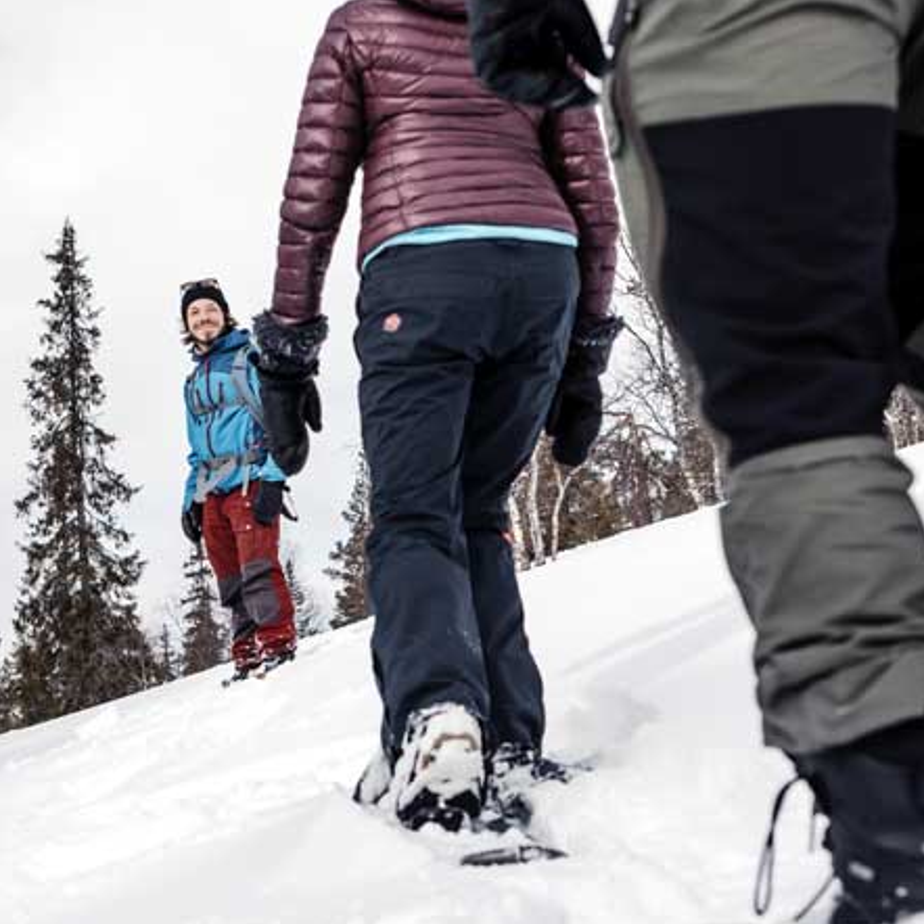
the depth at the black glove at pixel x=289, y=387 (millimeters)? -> around 2406 mm
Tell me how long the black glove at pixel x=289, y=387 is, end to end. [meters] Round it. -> around 0.28 m
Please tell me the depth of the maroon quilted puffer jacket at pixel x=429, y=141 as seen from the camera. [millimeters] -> around 2222 mm
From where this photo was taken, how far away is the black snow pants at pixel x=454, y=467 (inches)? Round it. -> around 86 in
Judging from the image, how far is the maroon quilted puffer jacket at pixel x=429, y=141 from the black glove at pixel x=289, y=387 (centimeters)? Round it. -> around 52 cm
